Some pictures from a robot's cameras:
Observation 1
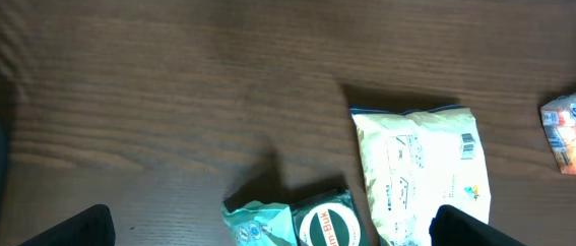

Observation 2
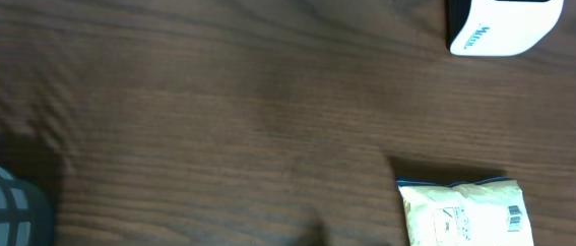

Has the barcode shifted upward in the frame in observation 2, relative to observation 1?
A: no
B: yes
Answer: A
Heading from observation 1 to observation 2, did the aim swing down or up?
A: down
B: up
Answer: B
